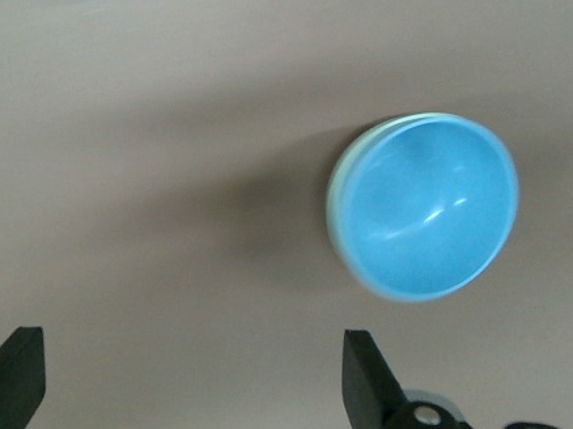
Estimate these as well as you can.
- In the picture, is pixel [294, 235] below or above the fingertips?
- In the picture, pixel [294, 235] is above the fingertips.
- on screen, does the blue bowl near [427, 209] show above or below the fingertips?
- The blue bowl near [427, 209] appears above the fingertips in the 2D image.
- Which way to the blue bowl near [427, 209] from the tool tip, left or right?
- Right, that's it.
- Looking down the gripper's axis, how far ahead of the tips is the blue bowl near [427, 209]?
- Estimated 25.7 centimeters.
